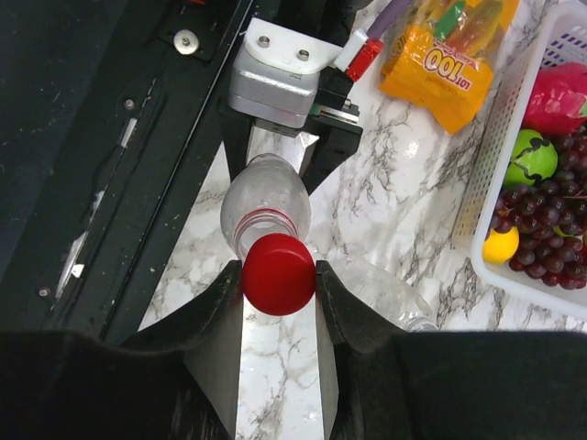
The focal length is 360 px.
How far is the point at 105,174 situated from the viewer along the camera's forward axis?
42.2cm

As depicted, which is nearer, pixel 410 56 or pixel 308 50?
pixel 308 50

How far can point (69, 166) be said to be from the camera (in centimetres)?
41.4

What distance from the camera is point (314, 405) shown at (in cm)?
48.4

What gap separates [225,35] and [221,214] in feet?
1.02

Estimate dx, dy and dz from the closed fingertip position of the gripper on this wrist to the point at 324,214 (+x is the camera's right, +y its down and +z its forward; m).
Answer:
(0.043, -0.030, 0.329)

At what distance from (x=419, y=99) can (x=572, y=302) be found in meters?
0.32

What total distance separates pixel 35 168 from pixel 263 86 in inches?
14.58

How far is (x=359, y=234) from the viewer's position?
488 millimetres

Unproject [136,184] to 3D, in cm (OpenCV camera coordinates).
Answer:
(-19.2, -4.5, 43.2)

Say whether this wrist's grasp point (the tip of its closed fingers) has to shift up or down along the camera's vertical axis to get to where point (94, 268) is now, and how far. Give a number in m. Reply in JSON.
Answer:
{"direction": "down", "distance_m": 0.035}

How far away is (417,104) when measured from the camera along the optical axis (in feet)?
1.60

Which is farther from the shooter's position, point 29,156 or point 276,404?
point 276,404

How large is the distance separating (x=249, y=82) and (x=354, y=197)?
0.33 metres

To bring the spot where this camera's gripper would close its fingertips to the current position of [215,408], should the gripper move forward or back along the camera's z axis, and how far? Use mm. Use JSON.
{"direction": "back", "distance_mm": 72}

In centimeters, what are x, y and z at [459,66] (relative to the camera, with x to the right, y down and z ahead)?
(19.9, -18.9, 43.3)

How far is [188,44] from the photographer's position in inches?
17.00

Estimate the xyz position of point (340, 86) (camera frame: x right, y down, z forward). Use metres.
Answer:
(0.022, -0.067, 0.178)

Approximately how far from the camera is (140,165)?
1.418 ft

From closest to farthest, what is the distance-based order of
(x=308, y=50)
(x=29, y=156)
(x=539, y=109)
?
(x=308, y=50), (x=29, y=156), (x=539, y=109)

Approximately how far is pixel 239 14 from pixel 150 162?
216mm

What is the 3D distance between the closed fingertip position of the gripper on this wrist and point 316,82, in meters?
0.09

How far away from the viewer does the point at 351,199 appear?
1.590 feet

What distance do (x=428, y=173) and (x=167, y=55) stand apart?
37.4cm

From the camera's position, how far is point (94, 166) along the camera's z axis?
41.9 cm

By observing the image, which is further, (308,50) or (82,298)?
(82,298)

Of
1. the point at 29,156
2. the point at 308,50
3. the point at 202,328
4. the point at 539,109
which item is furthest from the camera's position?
the point at 539,109
